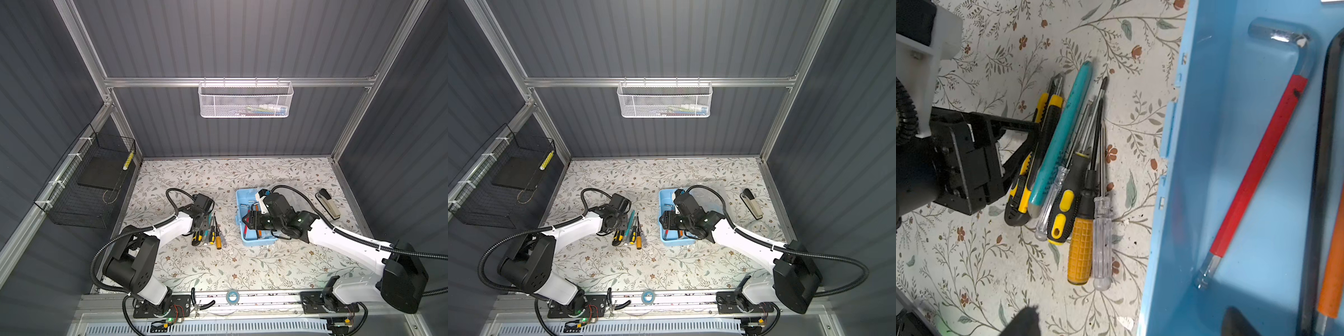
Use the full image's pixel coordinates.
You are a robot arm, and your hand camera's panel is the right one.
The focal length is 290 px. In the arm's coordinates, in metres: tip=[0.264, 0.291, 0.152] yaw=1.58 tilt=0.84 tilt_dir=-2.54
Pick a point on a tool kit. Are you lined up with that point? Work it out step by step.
Tool kit: at (1220, 60)
Going straight down, the gripper lands at: (1229, 267)
Offset right in the image: about 0.009 m (as if seen from straight overhead; perspective puts the point's pixel left of the landing spot)
Offset up in the image: about 0.137 m
Image right, in the arm's axes = (cos(yaw), sin(yaw)) = (cos(1.58), sin(1.58)) = (-0.009, 1.000)
Image up, in the arm's axes = (-sin(yaw), cos(yaw)) = (-1.000, -0.009)
Move = offset right * image right + offset up * image up = 0.009 * (-0.009, 1.000) + 0.137 * (-1.000, -0.009) = (-0.137, 0.008) m
Target = tip + move = (0.264, 0.291) + (-0.137, 0.008) = (0.127, 0.299) m
Distance to move = sqrt((-0.137)^2 + 0.008^2) = 0.137 m
Lined up (within 0.02 m)? 0.137 >= 0.02, so no
